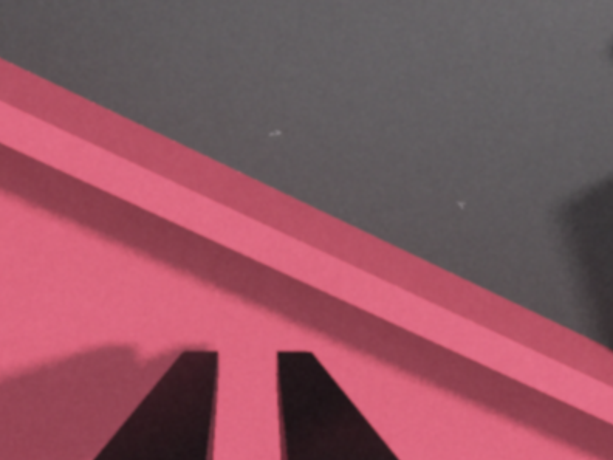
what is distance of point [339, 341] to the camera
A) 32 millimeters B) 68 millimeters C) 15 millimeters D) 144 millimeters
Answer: D) 144 millimeters
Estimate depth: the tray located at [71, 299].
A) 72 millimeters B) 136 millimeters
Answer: B) 136 millimeters
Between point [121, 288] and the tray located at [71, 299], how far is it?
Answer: 10 millimeters
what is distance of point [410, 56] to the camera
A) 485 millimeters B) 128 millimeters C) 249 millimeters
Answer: B) 128 millimeters
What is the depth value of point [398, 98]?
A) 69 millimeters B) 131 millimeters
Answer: B) 131 millimeters
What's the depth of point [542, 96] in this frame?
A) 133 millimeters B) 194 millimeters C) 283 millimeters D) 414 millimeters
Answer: A) 133 millimeters
